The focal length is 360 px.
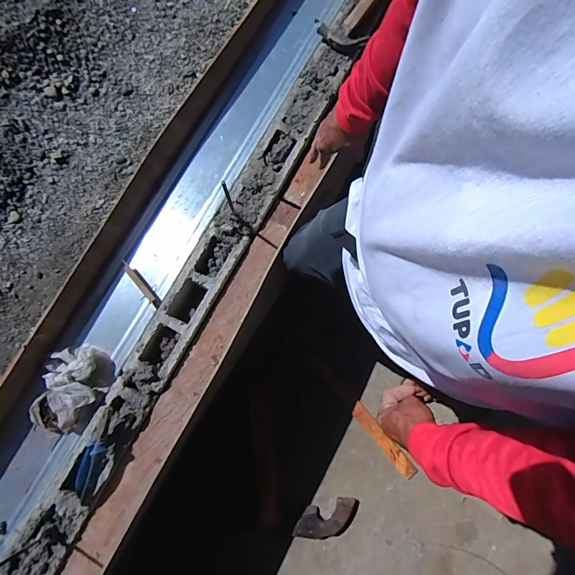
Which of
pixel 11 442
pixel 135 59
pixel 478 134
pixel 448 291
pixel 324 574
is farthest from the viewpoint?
pixel 135 59

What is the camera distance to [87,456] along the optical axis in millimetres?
692

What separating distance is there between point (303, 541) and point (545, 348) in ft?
3.724

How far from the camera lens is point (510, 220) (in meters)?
0.183

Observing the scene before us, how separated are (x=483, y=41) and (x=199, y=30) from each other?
4.489 feet

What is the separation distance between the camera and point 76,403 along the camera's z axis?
70.6 centimetres

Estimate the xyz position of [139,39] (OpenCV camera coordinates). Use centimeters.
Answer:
(-49.6, -83.3, 120.5)

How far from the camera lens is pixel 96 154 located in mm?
1129

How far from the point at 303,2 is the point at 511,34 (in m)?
1.010

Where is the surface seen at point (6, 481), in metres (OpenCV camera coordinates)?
(-0.557, 0.384, 0.712)

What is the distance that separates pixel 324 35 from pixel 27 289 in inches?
40.72

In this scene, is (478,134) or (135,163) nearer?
(478,134)

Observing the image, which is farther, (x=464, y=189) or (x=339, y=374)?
(x=339, y=374)

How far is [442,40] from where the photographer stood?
227 mm

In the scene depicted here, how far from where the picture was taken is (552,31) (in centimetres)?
14.4

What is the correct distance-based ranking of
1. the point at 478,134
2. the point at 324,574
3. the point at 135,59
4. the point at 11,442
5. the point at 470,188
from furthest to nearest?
the point at 135,59, the point at 324,574, the point at 11,442, the point at 470,188, the point at 478,134

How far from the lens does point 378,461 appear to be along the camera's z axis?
1.110 meters

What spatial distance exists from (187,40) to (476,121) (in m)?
1.352

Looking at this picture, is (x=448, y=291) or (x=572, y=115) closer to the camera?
(x=572, y=115)

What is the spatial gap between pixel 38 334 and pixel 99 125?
29.64 inches

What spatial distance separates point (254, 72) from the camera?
918 millimetres

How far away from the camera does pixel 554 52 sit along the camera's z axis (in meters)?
0.147

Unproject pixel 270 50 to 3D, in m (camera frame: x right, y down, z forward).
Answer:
(-0.045, -0.609, 0.921)
